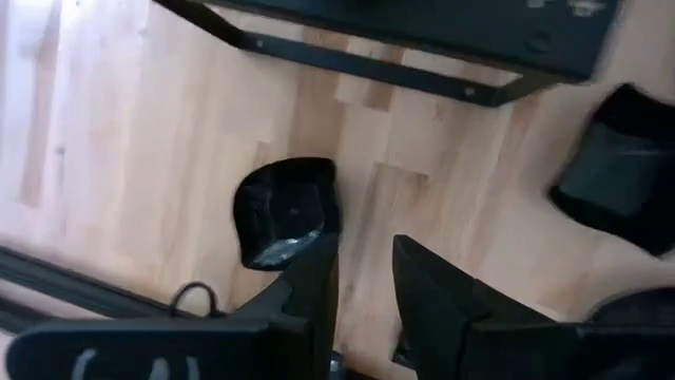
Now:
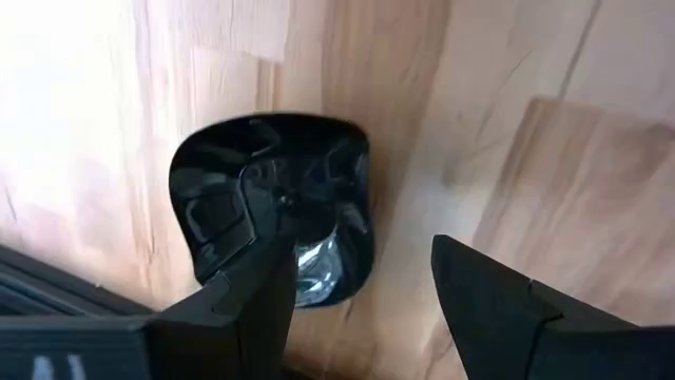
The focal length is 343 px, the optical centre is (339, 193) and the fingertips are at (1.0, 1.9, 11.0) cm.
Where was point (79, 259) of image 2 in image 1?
[107, 265]
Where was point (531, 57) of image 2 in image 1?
[373, 145]
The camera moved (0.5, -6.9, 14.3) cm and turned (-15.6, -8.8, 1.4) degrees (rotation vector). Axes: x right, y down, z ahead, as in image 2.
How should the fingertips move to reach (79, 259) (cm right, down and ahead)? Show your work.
In image 1: (107, 265)
Lens distortion: small
With the camera's turn undone = (107, 265) rotated by (15.6, 8.8, -1.4) degrees = (181, 173)
Parallax in x = 181 - 79 = 102 px
Pixels from centre = 181 - 339 = -158 px
Depth = (focal length × move right - pixels from centre × move ahead) / parallax = (343 × 0.5 - (-158) × 14.3) / 102 = (171.5 - (-2259.4)) / 102 = 2430.9 / 102 = 23.8 cm
Right of the camera ≈ -18.3 cm
Down from the camera ≈ 4.7 cm
From the fingertips = (right, down, depth) - fingertips = (-18.3, 4.7, 23.8) - (1.0, 1.9, 11.0) = (-19.3, 2.8, 12.8) cm
Between the fingers? no
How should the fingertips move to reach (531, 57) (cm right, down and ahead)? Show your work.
In image 1: (373, 145)
Lens distortion: small
With the camera's turn undone = (373, 145) rotated by (15.6, 8.8, -1.4) degrees = (430, 39)
Parallax in x = 430 - 531 = -101 px
Pixels from centre = 430 - 339 = 91 px
Depth = (focal length × move right - pixels from centre × move ahead) / parallax = (343 × 0.5 - 91 × 14.3) / (-101) = (171.5 - 1301.3) / (-101) = -1129.8 / (-101) = 11.2 cm
Right of the camera = (x - centre x) × depth / focal length = (531 - 339) × 11.2 / 343 = 6.3 cm
Down from the camera = (y - centre y) × depth / focal length = (57 - 193) × 11.2 / 343 = -4.4 cm
From the fingertips = (right, down, depth) - fingertips = (6.3, -4.4, 11.2) - (1.0, 1.9, 11.0) = (5.3, -6.3, 0.2) cm
Between the fingers? no
